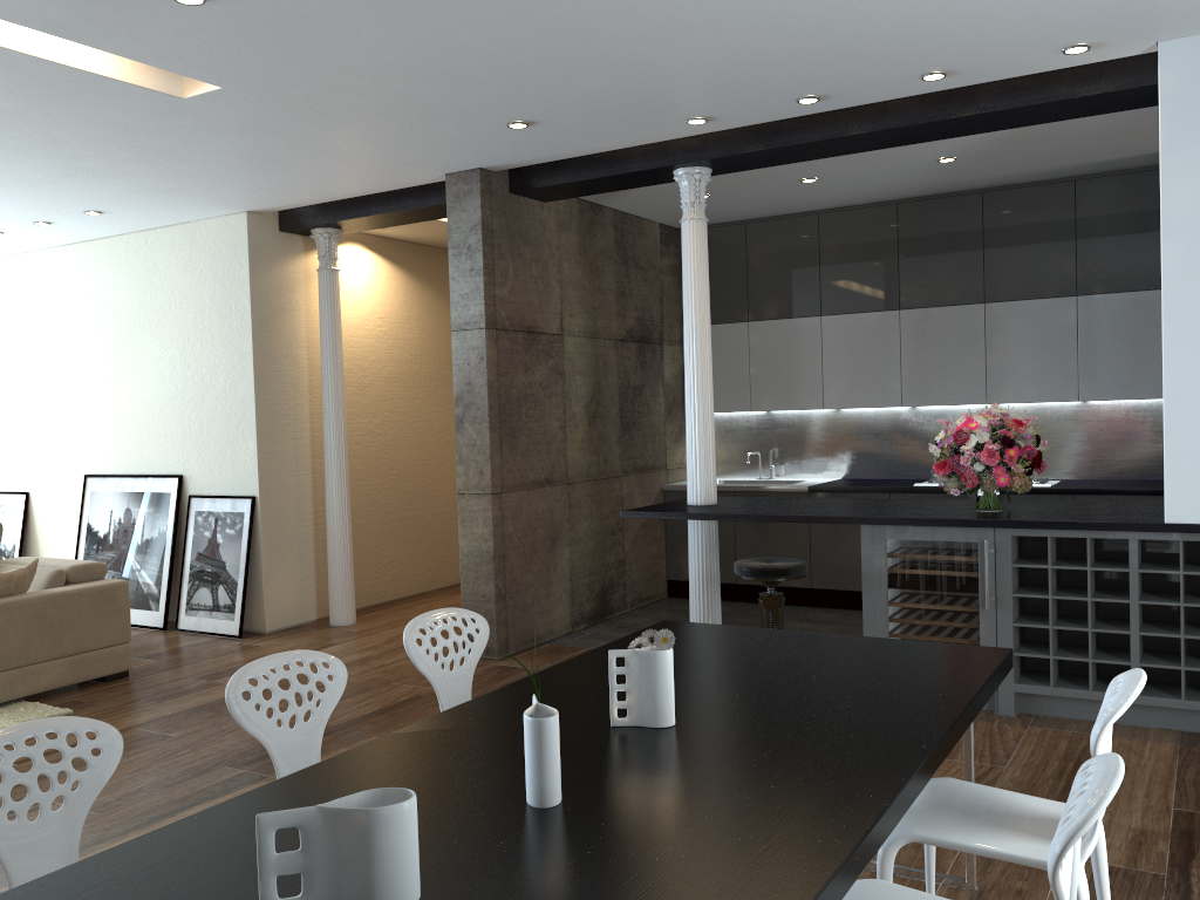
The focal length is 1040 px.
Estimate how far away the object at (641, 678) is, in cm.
253.4
